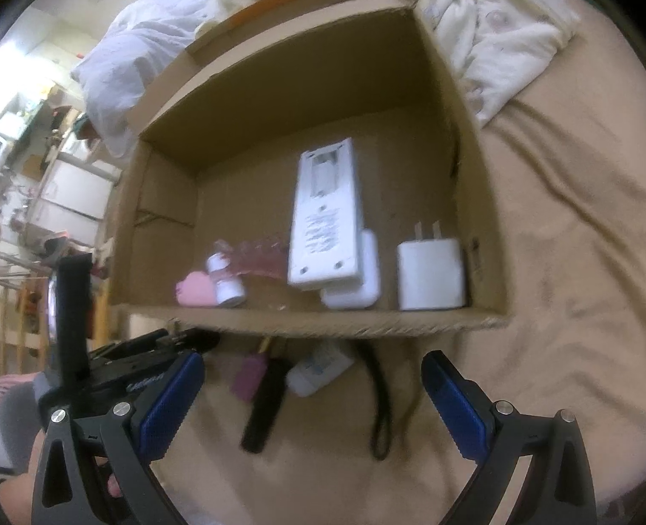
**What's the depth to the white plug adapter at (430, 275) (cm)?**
14.8

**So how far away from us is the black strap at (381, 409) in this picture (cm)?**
15.3

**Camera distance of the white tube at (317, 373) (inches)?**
6.5

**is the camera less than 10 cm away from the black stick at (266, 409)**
no

